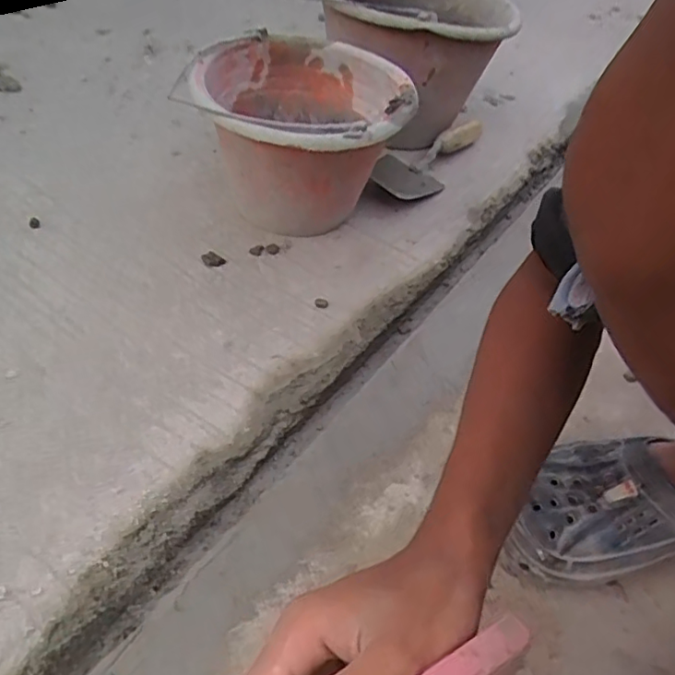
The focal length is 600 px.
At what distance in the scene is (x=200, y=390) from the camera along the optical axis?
1.842ft

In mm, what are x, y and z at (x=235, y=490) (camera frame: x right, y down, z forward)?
(-88, 131, 516)

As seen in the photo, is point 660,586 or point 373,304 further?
point 373,304

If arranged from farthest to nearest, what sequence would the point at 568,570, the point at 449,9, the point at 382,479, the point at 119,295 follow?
the point at 449,9 → the point at 119,295 → the point at 382,479 → the point at 568,570

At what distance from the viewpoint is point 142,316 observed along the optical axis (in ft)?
1.972

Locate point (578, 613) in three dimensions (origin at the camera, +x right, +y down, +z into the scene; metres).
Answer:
(0.175, 0.201, 0.436)

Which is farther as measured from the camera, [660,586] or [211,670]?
[660,586]

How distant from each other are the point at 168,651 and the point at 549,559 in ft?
0.891

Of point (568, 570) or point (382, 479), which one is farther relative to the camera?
point (382, 479)

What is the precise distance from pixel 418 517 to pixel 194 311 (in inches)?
11.94

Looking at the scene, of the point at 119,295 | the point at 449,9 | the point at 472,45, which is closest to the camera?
the point at 119,295

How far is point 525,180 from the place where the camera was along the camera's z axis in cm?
94.1

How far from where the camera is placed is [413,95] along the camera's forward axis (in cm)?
69.6

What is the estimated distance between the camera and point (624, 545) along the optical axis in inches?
17.25

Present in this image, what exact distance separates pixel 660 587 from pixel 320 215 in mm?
500

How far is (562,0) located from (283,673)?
1638 millimetres

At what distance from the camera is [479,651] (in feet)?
0.816

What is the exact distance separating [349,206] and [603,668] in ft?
1.749

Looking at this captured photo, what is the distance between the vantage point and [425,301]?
2.374 feet

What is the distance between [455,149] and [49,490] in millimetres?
722

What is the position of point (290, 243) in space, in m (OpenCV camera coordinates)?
(-0.057, -0.113, 0.723)

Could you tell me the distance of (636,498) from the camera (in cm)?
44.3

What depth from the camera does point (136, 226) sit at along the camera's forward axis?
2.272 ft
